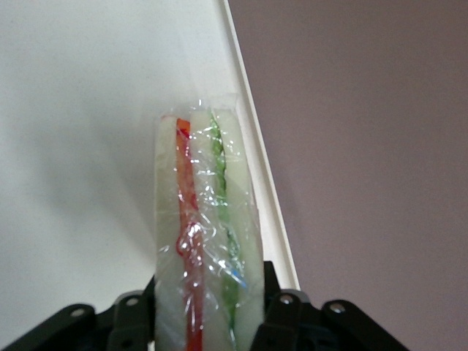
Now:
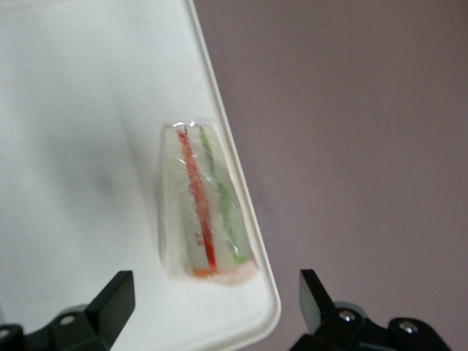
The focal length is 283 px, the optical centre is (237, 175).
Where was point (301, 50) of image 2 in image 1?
[345, 31]
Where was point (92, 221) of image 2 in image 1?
[86, 232]
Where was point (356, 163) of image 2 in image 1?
[404, 170]
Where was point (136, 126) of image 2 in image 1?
[143, 117]
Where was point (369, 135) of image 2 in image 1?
[421, 137]
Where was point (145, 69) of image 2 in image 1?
[156, 47]
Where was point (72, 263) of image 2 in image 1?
[60, 283]
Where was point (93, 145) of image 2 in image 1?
[90, 138]
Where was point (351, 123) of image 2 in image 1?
[400, 123]
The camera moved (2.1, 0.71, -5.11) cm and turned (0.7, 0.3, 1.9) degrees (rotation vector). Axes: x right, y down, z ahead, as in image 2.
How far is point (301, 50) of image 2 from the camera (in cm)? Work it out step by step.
In image 1: (345, 31)
Lens distortion: small
With the camera's turn undone = (345, 31) rotated by (-0.7, -0.3, -1.9) degrees = (338, 32)
Parallax in x = 338 - 301 = 37 px
Pixels from centre = 338 - 237 = 101 px
Depth = (focal length * move right - pixels from centre * move ahead) / parallax = (283 * 2.1 - 101 * (-5.11)) / 37 = (594.3 - (-516.11)) / 37 = 1110.41 / 37 = 30.0 cm
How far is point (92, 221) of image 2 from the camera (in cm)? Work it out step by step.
In image 1: (86, 232)
Lens distortion: small
With the camera's turn undone = (86, 232) rotated by (-0.7, -0.3, -1.9) degrees = (86, 241)
Parallax in y = 241 - 221 = 20 px
Pixels from centre = 241 - 175 = 66 px
Depth = (focal length * move down - pixels from centre * move ahead) / parallax = (283 * 0.71 - 66 * (-5.11)) / 20 = (200.93 - (-337.26)) / 20 = 538.19 / 20 = 26.9 cm
